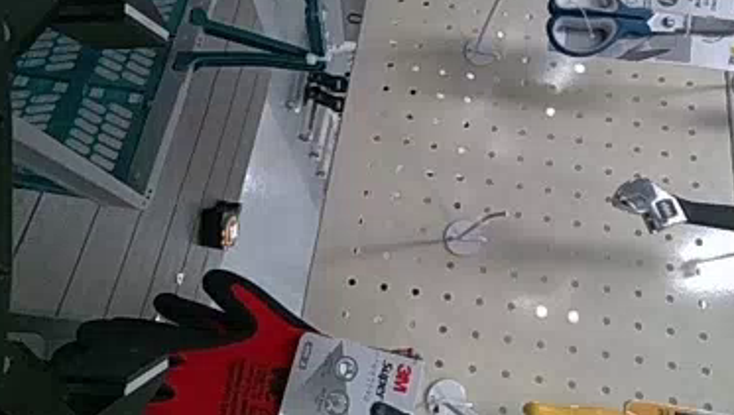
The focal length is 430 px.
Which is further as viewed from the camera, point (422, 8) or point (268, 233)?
point (268, 233)

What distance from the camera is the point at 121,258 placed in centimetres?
55.4

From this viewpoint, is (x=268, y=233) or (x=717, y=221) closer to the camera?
(x=717, y=221)

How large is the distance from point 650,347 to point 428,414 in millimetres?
205

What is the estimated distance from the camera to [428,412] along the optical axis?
35.9cm

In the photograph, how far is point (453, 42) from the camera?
0.458m

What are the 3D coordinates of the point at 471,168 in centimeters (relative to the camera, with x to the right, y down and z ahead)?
(10.3, -3.9, 41.8)

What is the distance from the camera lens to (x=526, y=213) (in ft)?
1.325

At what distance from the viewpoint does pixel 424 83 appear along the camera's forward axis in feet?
1.459

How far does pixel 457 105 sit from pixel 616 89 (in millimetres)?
171

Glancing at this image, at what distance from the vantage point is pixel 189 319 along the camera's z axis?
11.45 inches

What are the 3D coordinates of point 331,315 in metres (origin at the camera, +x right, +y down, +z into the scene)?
(-0.031, 0.096, 0.382)

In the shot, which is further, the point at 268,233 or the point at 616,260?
the point at 268,233

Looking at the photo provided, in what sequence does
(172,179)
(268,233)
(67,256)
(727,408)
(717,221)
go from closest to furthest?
(717,221)
(727,408)
(67,256)
(172,179)
(268,233)

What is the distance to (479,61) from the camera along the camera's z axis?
450 millimetres

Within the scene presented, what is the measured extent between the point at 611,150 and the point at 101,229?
1.882ft

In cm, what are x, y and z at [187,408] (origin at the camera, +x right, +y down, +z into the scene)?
(-11.0, 12.3, 26.3)

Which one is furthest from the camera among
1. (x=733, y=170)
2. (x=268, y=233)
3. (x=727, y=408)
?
(x=268, y=233)

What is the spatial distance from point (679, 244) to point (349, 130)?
1.099ft

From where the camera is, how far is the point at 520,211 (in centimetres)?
40.5

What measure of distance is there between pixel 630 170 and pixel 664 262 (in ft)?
0.307

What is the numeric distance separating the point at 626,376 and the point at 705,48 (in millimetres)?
293

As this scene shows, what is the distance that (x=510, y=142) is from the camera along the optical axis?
424mm
